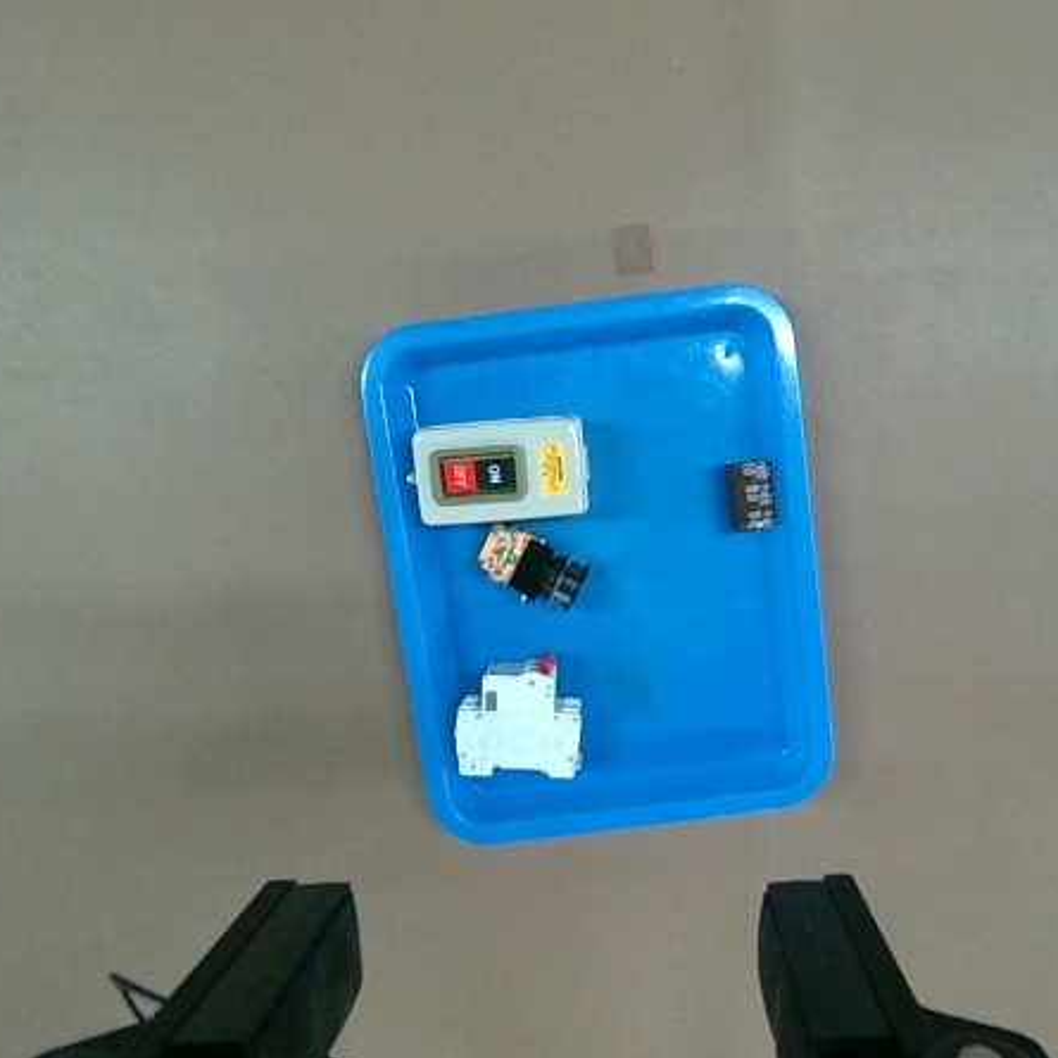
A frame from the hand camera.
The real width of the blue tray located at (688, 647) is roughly 26.2 cm.
